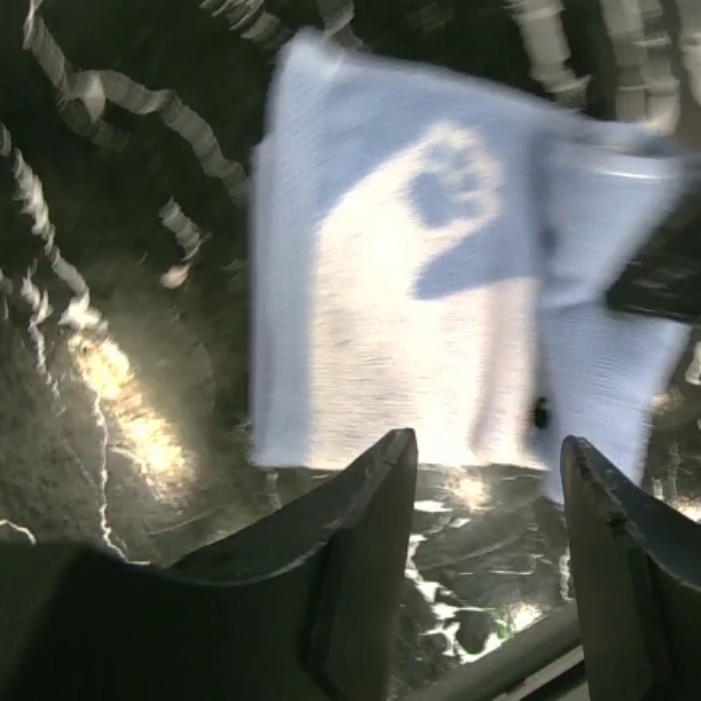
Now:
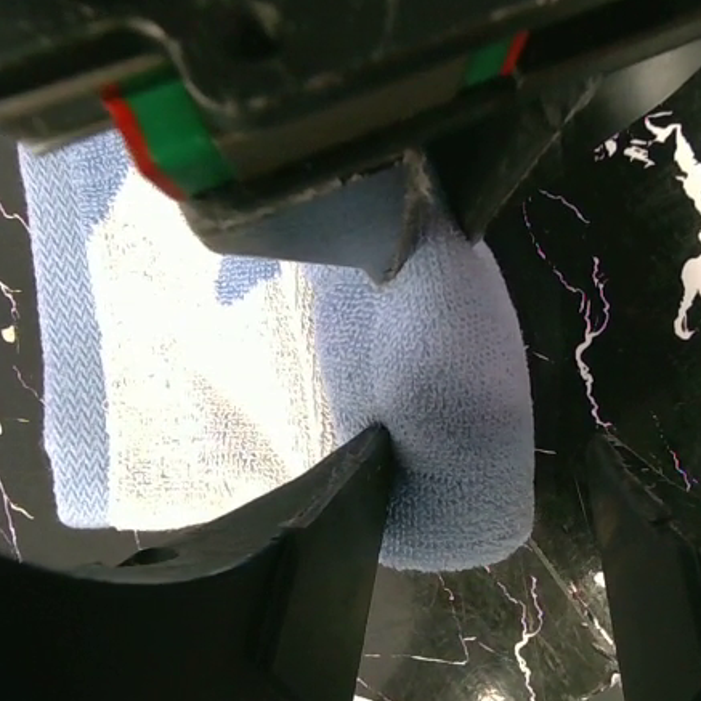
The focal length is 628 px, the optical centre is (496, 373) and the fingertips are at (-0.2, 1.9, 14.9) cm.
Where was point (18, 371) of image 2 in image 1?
[178, 311]
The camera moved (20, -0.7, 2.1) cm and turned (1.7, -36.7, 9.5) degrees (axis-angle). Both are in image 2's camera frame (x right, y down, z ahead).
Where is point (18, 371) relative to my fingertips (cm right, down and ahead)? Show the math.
Match in image 1: (178, 311)
Lens distortion: small
Corrected for the turn = (178, 311) rotated by (-1.7, 36.7, -9.5) degrees = (600, 351)
Shift in x = 600 - 18 = 582 px
Pixels from centre = 600 - 496 = 104 px
Depth = (focal length × move right - pixels from centre × move ahead) / shift = (628 × 20 - 104 × 2.1) / 582 = (12560 - 218.4) / 582 = 12341.6 / 582 = 21.2 cm
Right of the camera ≈ -16.4 cm
Down from the camera ≈ -0.1 cm
From the fingertips = (right, down, depth) - fingertips = (-16.4, -0.1, 21.2) - (-0.2, 1.9, 14.9) = (-16.2, -2.0, 6.3) cm
Is that point where the fingertips would close? no
